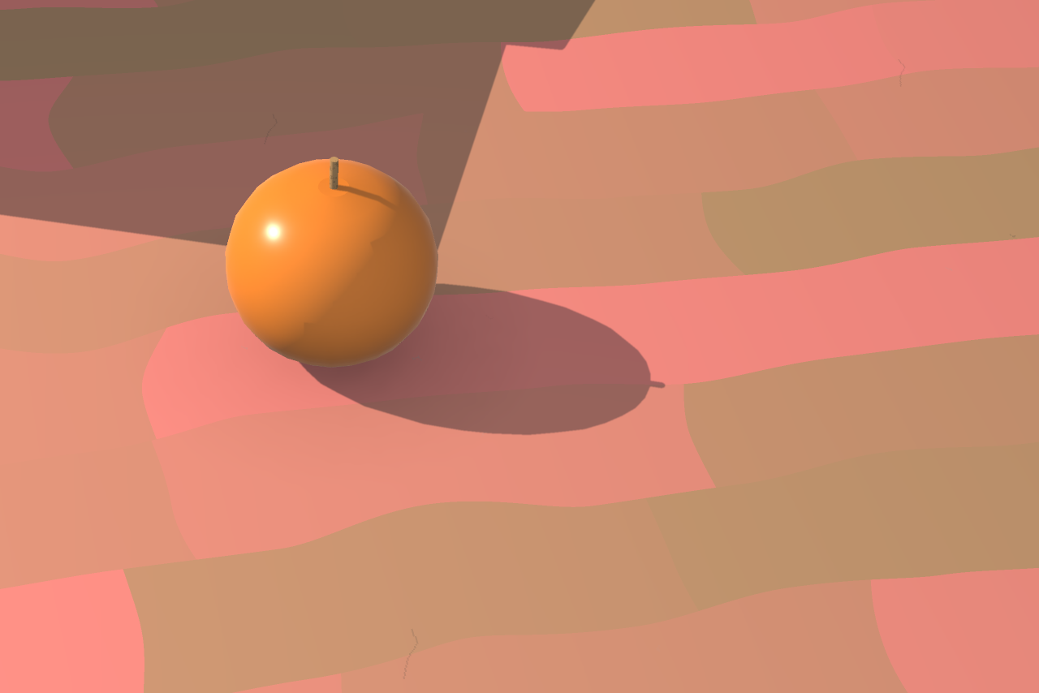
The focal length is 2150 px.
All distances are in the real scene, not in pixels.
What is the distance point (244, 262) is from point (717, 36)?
0.252 meters

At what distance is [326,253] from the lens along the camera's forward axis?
24.34 inches

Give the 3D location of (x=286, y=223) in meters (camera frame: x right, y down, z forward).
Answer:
(-0.067, -0.036, 0.622)

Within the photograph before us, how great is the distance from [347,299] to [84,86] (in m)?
0.185

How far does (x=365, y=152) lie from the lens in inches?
29.07

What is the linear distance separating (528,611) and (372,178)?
5.44 inches

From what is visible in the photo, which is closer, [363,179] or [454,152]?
[363,179]

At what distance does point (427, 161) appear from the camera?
2.419 feet

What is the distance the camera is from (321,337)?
627mm

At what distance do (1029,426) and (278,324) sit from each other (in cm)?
23.2

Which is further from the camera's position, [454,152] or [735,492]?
[454,152]

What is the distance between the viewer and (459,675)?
0.575 meters

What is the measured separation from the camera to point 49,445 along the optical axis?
24.64 inches

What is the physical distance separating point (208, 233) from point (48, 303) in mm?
59

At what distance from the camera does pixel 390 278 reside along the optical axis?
0.625 metres

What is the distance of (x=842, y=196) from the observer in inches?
29.12

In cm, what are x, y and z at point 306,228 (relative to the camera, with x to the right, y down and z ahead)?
(-6.1, -3.4, 62.0)

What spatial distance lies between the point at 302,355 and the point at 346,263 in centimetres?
3.4

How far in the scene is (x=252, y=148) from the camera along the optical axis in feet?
2.413

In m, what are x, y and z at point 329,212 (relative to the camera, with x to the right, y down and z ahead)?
(-0.055, -0.039, 0.623)
